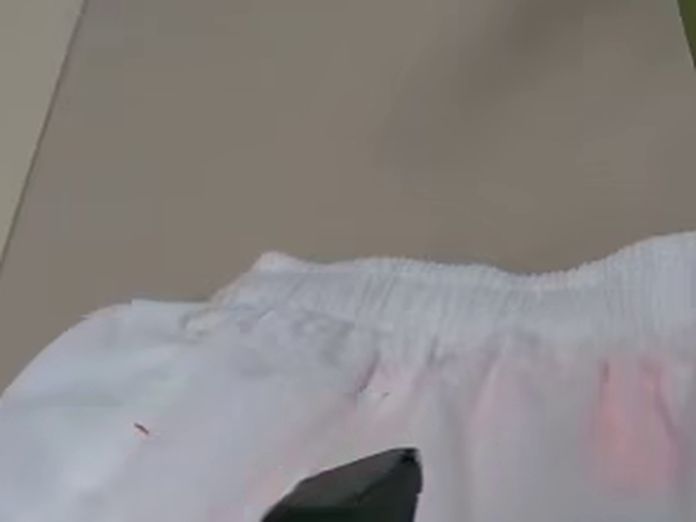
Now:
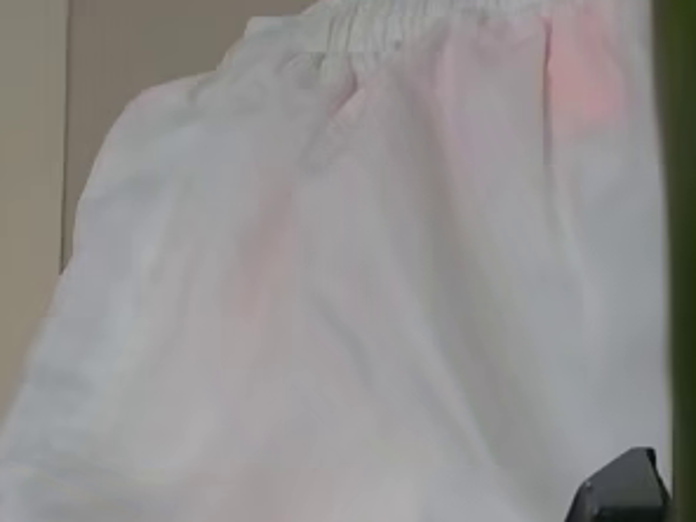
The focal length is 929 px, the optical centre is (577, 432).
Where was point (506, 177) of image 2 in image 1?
[537, 521]
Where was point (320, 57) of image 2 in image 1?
[347, 327]
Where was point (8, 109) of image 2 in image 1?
out of view
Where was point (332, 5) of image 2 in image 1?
[367, 272]
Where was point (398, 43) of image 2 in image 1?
[437, 338]
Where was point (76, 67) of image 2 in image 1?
[27, 222]
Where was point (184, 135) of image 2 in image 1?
[162, 361]
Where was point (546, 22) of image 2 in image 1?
[602, 366]
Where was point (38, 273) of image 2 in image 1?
out of view
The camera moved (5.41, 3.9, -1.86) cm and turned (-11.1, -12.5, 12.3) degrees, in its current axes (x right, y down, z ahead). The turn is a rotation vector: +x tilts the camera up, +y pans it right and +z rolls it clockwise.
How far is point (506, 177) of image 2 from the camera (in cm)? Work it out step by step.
Same point in image 1: (537, 521)
Lens distortion: small
Without the rotation = (537, 521) rotated by (11.1, 12.5, -12.3) degrees = (741, 326)
Disparity in x = 741 - 506 = 235 px
Pixels from centre = 741 - 577 = 164 px
Depth = (focal length × move right - pixels from centre × move ahead) / disparity = (929 × 5.41 - 164 × (-1.86)) / 235 = (5025.89 - (-305.04)) / 235 = 5330.93 / 235 = 22.7 cm
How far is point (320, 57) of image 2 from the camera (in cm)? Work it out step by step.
Same point in image 1: (347, 327)
Lens distortion: small
Without the rotation = (347, 327) rotated by (11.1, 12.5, -12.3) degrees = (512, 176)
Disparity in x = 512 - 320 = 192 px
Pixels from centre = 512 - 577 = -65 px
Depth = (focal length × move right - pixels from centre × move ahead) / disparity = (929 × 5.41 - (-65) × (-1.86)) / 192 = (5025.89 - 120.9) / 192 = 4904.99 / 192 = 25.5 cm
